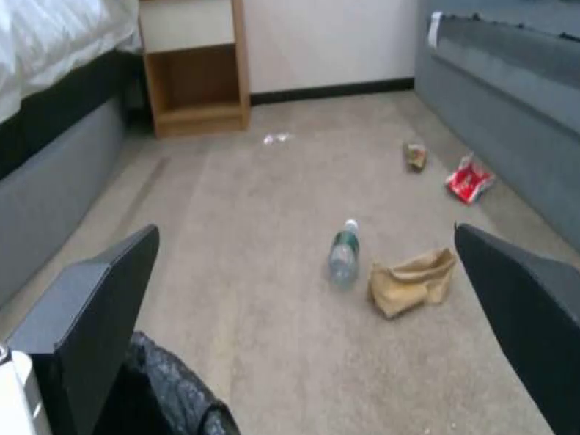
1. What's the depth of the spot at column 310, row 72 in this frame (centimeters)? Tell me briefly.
Along the camera's viewing axis, the spot at column 310, row 72 is 180.9 cm out.
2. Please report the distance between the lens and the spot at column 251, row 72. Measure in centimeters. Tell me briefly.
Looking through the camera, the spot at column 251, row 72 is about 179.9 cm away.
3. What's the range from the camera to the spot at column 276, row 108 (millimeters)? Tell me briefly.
The spot at column 276, row 108 sits 1768 mm from the camera.
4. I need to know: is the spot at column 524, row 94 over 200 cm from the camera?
No
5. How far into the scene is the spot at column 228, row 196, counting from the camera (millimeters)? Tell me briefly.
The depth of the spot at column 228, row 196 is 1084 mm.
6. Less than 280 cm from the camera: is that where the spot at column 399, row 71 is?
Yes
